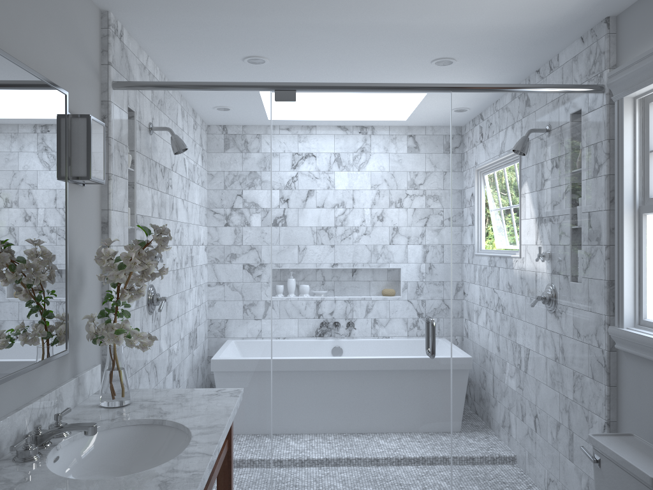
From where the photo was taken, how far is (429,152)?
299 inches

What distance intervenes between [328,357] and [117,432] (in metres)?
3.72

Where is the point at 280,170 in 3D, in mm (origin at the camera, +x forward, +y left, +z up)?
(7438, 600, 986)

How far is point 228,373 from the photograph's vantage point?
5728mm

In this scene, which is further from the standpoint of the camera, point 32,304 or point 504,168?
point 504,168

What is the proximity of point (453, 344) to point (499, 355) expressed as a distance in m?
0.61

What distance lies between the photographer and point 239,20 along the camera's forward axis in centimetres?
263

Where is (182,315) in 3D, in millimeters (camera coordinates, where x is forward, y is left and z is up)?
(5933, 1515, -739)

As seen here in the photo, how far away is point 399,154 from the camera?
754 centimetres

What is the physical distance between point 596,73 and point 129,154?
15.7 feet

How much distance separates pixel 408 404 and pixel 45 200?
14.3 feet

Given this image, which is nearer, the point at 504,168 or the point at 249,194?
the point at 504,168

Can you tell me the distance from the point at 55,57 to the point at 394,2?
138cm

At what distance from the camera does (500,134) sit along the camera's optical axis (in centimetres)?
697

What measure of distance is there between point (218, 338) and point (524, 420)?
11.2 ft

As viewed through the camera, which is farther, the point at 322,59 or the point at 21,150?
the point at 322,59

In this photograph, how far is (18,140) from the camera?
1.75 meters

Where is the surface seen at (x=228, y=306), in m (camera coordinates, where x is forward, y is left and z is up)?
(6.72, 1.16, -0.73)

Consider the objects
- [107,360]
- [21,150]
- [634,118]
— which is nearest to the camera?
[21,150]

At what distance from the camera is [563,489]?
4844 millimetres

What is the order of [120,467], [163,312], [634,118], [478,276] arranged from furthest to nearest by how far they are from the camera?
[478,276]
[163,312]
[634,118]
[120,467]

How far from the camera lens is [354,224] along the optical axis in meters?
7.04

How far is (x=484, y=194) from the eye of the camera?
7055 millimetres
